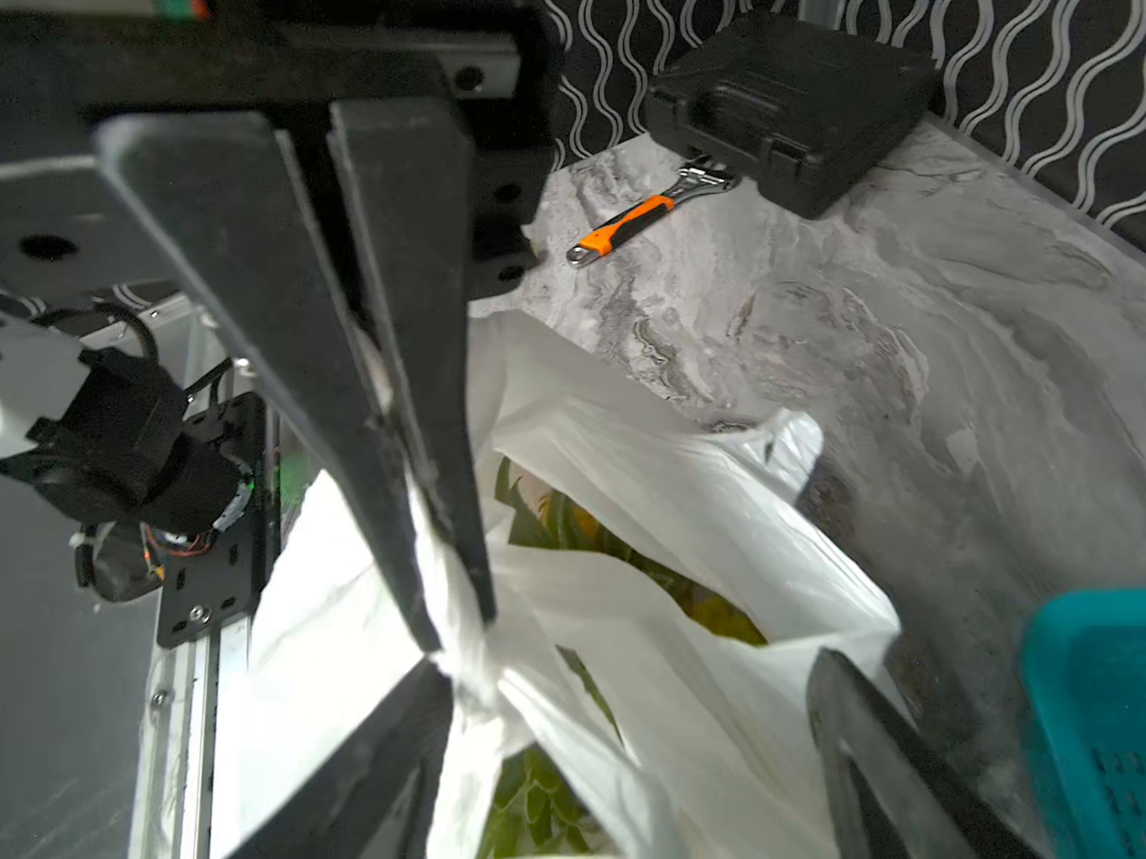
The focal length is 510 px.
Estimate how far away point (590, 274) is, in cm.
49.3
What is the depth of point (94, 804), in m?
0.31
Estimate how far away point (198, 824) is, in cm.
29.8
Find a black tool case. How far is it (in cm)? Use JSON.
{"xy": [798, 100], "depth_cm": 48.2}
